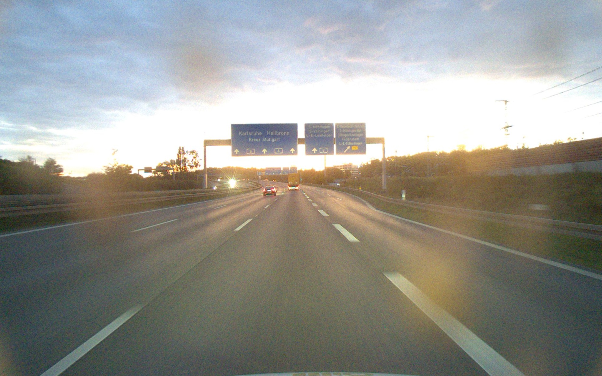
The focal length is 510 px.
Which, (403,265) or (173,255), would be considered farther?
(173,255)

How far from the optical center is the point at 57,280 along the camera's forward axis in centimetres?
843

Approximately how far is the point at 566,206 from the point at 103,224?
84.2 ft

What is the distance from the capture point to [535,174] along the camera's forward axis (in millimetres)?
39762

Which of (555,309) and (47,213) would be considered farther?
(47,213)

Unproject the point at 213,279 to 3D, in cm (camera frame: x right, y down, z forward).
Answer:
(-154, 149, 844)

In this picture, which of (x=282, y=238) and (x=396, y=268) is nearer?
(x=396, y=268)

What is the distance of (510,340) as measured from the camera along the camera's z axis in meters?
5.17

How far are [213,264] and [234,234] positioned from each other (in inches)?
246

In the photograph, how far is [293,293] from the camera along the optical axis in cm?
746

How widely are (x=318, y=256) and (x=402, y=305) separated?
15.9 feet

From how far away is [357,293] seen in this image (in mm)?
7503

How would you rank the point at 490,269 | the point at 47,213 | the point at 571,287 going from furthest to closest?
the point at 47,213, the point at 490,269, the point at 571,287

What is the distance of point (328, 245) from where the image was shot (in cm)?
1352

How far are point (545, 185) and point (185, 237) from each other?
2932cm

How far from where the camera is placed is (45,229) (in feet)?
61.3

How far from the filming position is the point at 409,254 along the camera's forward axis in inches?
463

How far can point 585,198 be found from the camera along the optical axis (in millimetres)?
27366

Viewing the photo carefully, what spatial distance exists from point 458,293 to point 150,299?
175 inches

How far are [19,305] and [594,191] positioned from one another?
2830cm

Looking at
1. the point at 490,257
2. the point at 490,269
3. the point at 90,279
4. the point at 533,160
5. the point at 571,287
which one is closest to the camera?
the point at 571,287

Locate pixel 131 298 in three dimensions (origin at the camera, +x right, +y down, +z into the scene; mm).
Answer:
(-2442, 1514, 7097)

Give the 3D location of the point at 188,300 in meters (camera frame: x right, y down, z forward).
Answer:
(-1.61, 1.51, 6.96)
